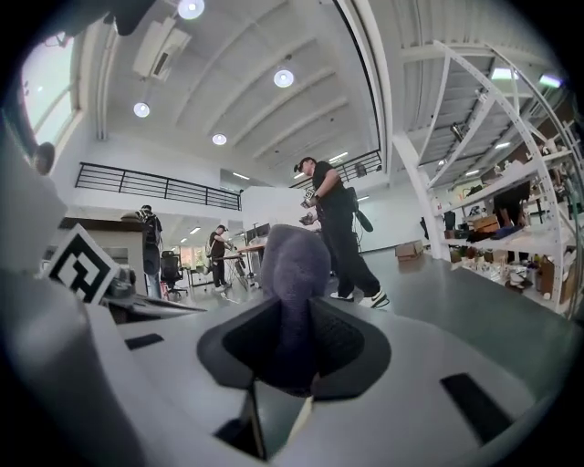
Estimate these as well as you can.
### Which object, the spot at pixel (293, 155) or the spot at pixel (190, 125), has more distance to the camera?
It would be the spot at pixel (293, 155).

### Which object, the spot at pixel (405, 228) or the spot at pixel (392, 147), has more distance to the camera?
It would be the spot at pixel (405, 228).

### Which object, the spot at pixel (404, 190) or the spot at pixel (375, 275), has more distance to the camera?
It would be the spot at pixel (404, 190).

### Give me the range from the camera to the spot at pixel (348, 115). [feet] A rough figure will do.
About 15 feet from the camera.

